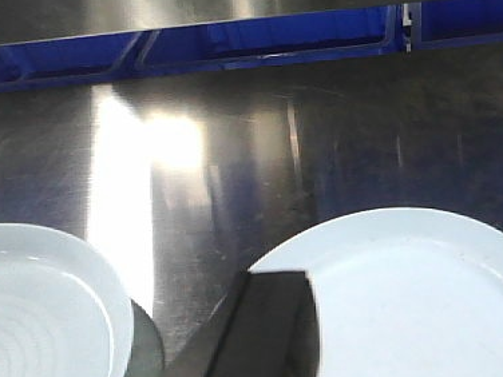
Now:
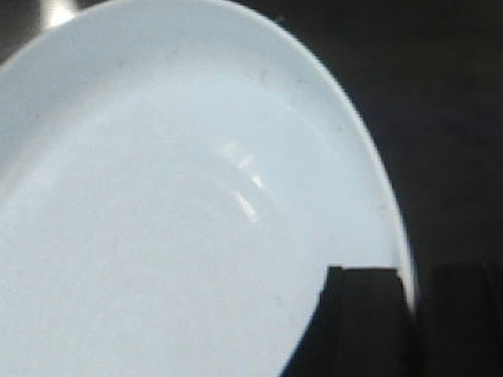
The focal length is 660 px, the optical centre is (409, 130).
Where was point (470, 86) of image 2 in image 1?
[438, 100]
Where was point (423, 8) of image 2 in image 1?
[402, 61]
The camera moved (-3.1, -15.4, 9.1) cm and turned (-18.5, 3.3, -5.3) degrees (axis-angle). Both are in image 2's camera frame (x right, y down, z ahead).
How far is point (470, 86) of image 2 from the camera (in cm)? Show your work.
Same point in image 1: (438, 100)
Lens distortion: small
Without the rotation = (438, 100) rotated by (18.5, -3.3, 5.3) degrees = (414, -123)
Shift in y = -123 - 86 = -209 px
Pixels from centre = -123 - 130 = -253 px
Depth = (focal length * move down - pixels from centre * move ahead) / shift = (660 * (-15.4) - (-253) * 9.1) / (-209) = (-10164 - (-2302.3)) / (-209) = -7861.7 / (-209) = 37.6 cm
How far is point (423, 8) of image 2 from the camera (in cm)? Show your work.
Same point in image 1: (402, 61)
Lens distortion: small
Without the rotation = (402, 61) rotated by (18.5, -3.3, 5.3) degrees = (379, -173)
Shift in y = -173 - 8 = -181 px
Pixels from centre = -173 - 130 = -303 px
Depth = (focal length * move down - pixels from centre * move ahead) / shift = (660 * (-15.4) - (-303) * 9.1) / (-181) = (-10164 - (-2757.3)) / (-181) = -7406.7 / (-181) = 40.9 cm
